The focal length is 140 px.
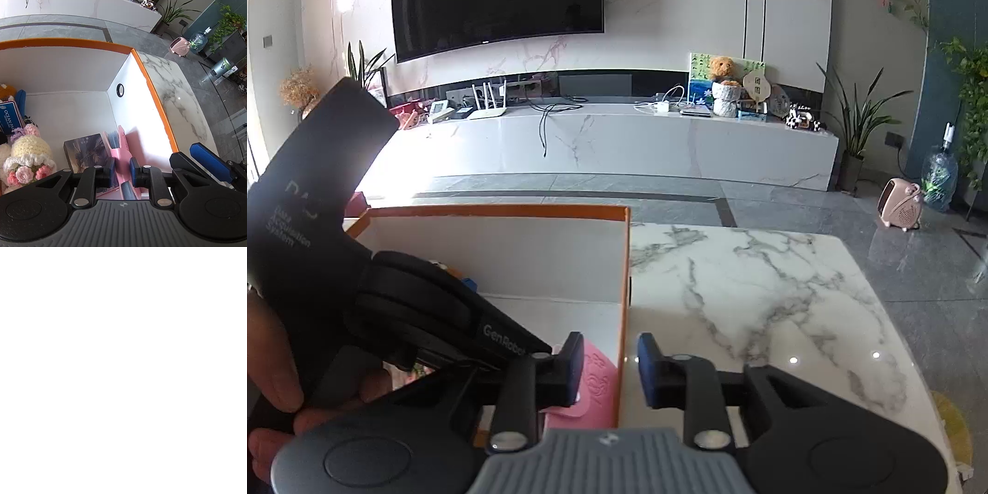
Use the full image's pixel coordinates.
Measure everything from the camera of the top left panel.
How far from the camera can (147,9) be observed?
121.3 centimetres

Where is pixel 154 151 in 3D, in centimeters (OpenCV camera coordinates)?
(4.1, 3.8, 18.4)

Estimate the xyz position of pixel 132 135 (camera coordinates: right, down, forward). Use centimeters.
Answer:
(1.4, 1.8, 22.5)

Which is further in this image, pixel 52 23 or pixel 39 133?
pixel 52 23

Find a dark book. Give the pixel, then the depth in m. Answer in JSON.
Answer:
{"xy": [87, 150], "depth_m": 0.187}

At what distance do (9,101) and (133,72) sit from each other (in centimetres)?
17.4

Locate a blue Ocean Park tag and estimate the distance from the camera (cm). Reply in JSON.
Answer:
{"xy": [7, 117], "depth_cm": 13.4}

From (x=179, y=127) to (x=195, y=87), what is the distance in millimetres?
1317

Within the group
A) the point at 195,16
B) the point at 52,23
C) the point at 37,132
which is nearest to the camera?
the point at 37,132

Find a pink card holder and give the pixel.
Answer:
(122, 152)

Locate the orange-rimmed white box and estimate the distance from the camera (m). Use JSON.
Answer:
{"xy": [153, 95], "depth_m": 0.172}

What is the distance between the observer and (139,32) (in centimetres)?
143.3

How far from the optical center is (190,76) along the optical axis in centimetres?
148.5

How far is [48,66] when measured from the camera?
0.172 metres

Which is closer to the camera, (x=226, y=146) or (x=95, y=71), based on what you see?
(x=95, y=71)

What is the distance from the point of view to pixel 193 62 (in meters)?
1.793

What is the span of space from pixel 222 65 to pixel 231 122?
42.72 inches

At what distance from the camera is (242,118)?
202.6cm

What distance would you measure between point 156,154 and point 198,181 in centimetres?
10.7

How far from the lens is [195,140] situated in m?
0.355

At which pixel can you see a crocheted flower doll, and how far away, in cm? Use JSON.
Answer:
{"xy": [28, 156], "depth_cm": 10.6}

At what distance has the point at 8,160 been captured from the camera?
100mm
